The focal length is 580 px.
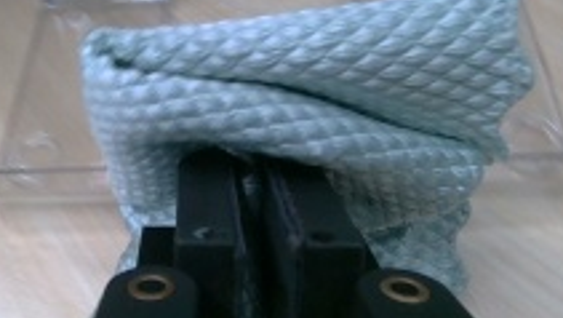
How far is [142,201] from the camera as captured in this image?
10.8cm

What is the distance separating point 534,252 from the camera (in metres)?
0.137

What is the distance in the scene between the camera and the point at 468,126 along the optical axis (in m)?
0.098

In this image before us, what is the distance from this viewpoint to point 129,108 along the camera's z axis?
9.0 centimetres

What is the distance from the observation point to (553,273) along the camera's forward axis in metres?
0.134

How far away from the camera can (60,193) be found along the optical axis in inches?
5.63

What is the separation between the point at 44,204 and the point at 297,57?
0.281 ft

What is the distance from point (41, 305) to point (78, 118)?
54 millimetres

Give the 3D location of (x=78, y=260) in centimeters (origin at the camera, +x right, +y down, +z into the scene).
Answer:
(-4.8, 2.4, 13.3)

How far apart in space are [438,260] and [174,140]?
5.1cm

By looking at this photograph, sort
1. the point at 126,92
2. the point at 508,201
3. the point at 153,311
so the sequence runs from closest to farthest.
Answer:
the point at 153,311, the point at 126,92, the point at 508,201

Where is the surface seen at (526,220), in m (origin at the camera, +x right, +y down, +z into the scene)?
(0.054, 0.014, 0.141)

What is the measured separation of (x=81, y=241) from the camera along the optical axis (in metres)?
0.136

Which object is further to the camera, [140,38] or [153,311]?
[140,38]

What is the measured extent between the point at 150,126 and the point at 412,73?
0.041 metres

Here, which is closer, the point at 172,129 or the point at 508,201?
the point at 172,129

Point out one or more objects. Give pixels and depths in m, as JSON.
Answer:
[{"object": "folded pale-blue cloth", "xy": [316, 84], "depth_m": 0.092}]

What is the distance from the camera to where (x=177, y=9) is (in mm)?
181
